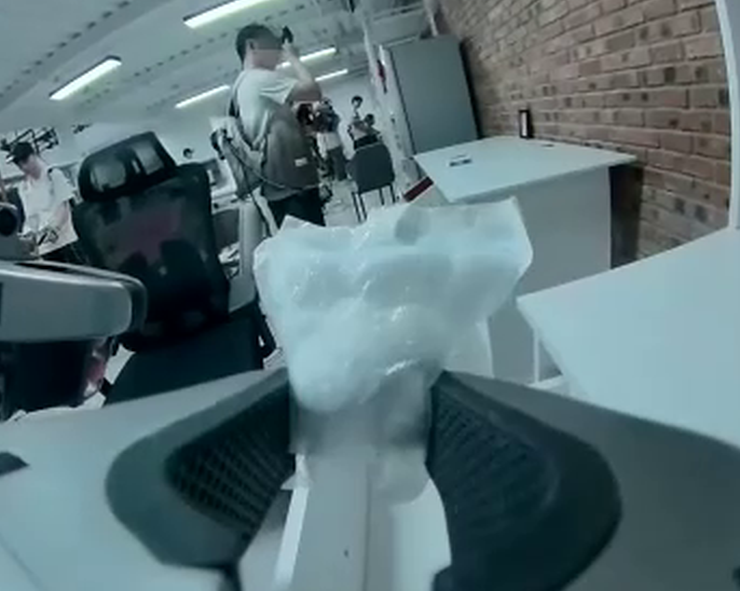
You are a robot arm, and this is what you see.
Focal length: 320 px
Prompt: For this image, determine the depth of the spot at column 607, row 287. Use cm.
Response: Somewhere near 34.8 cm.

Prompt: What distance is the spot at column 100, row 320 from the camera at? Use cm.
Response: Its depth is about 12.1 cm.

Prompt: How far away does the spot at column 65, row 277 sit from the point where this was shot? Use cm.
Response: It's about 11.1 cm away.

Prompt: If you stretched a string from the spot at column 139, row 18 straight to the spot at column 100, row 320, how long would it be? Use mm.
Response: Approximately 3716 mm.

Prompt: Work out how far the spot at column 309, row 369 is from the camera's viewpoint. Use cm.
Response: Estimated at 9.5 cm.

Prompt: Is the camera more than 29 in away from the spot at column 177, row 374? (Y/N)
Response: Y.

